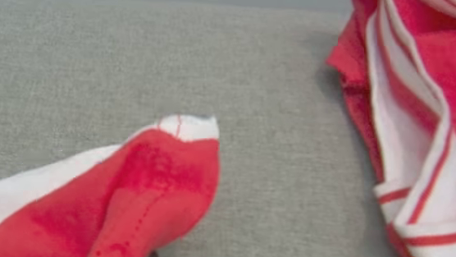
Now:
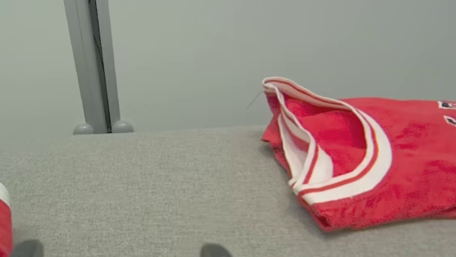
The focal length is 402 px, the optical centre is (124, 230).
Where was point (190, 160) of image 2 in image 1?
[194, 91]
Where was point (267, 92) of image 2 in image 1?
out of view
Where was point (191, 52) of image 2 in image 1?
out of view
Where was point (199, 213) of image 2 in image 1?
[201, 236]
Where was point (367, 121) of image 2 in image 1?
out of view
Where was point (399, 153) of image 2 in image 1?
out of view
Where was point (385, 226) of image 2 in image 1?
out of view
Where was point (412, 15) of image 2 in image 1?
out of view
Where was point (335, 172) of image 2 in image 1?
out of view
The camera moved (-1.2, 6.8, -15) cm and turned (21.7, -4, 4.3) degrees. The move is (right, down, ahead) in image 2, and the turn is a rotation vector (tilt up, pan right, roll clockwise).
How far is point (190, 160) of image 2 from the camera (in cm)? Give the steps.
Same point in image 1: (194, 91)
Lens distortion: small
With the camera's turn undone = (194, 91) rotated by (-21.7, 4, -4.3) degrees = (214, 242)
Shift in y = 242 − 160 = 82 px
Pixels from centre = 242 − 230 = 12 px
Depth = (focal length × move down − pixels from centre × move ahead) ÷ shift = (402 × 6.8 − 12 × (-15)) ÷ 82 = (2733.6 − (-180)) ÷ 82 = 2913.6 ÷ 82 = 35.5 cm
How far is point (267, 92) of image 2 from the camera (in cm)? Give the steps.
Same point in image 1: out of view, so can't triangulate
Depth ≈ 36.5 cm
